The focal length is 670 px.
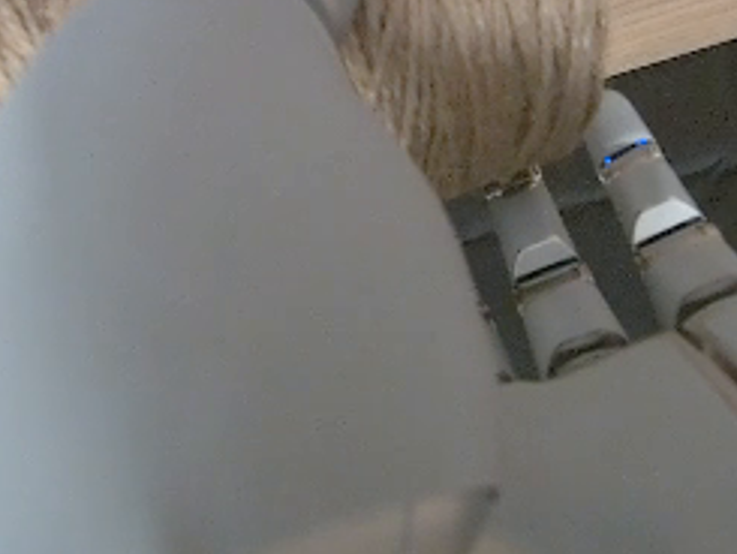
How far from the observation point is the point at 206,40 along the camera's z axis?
61 mm

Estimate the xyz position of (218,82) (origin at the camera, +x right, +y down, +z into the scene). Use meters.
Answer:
(-0.013, -0.016, 0.058)

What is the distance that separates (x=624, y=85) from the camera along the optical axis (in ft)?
1.363

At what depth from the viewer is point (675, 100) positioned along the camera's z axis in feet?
1.281

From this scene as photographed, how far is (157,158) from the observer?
0.053 meters

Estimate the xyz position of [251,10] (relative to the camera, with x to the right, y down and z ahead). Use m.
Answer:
(-0.011, -0.024, 0.065)

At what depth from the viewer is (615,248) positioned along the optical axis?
38.5 cm

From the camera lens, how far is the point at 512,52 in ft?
0.390

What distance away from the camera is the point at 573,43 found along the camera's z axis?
120mm

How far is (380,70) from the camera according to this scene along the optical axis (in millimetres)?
115

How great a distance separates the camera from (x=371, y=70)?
0.377ft
